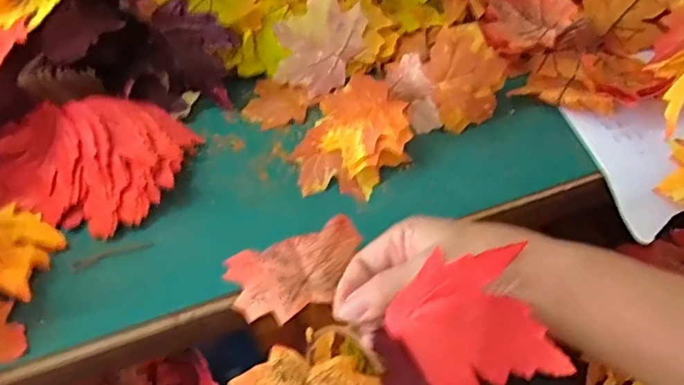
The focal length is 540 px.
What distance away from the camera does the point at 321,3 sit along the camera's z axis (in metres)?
0.496

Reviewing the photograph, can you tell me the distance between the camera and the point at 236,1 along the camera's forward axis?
0.500m

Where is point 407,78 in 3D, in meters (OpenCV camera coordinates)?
(0.058, -0.101, 0.483)

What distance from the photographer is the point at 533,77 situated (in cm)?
49.4

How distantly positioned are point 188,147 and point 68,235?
0.376ft

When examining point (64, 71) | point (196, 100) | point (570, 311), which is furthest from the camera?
point (196, 100)

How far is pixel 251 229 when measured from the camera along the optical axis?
17.05 inches

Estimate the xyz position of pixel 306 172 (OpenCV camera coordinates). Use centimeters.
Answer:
(-2.9, -1.6, 44.6)

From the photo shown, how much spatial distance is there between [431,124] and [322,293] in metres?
0.201

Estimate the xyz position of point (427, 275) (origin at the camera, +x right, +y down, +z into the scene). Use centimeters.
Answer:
(4.6, 4.5, 29.5)

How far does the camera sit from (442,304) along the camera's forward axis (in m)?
0.291

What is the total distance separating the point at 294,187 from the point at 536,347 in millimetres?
224

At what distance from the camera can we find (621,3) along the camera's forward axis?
50.6cm

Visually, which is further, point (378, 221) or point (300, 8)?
point (300, 8)

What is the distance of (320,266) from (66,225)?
218 mm

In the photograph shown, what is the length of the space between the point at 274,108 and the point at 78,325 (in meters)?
0.238

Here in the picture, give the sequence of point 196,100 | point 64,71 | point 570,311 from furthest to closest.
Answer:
point 196,100
point 64,71
point 570,311

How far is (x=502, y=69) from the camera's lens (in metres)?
0.454

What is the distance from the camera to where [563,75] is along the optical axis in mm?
491

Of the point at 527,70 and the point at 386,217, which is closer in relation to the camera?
the point at 386,217

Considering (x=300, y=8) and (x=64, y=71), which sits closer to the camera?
(x=64, y=71)

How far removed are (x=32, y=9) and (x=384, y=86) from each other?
28.9cm

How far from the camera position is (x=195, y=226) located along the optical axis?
42.5 centimetres
